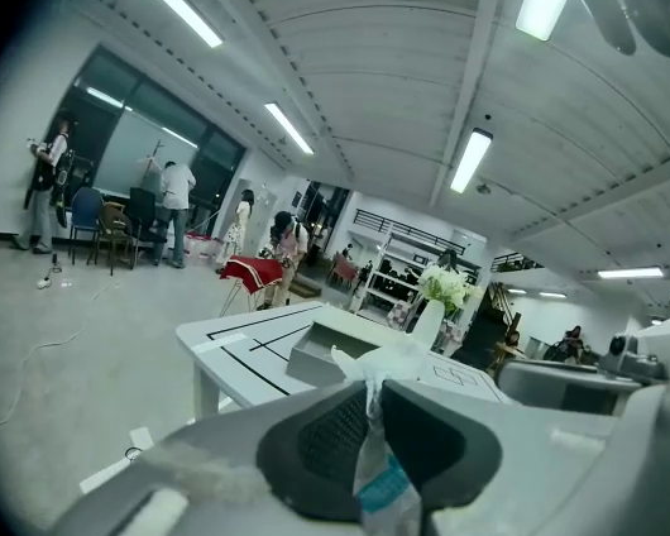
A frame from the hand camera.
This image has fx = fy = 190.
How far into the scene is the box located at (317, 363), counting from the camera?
Approx. 26.8 centimetres

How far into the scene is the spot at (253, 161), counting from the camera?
Approx. 372.3 centimetres

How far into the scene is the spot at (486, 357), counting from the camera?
Approx. 177.5 centimetres

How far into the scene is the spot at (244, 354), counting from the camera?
Approx. 30.2 centimetres

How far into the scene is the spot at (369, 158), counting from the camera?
Approx. 304.5 centimetres

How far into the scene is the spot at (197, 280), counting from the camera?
Approx. 249.7 centimetres

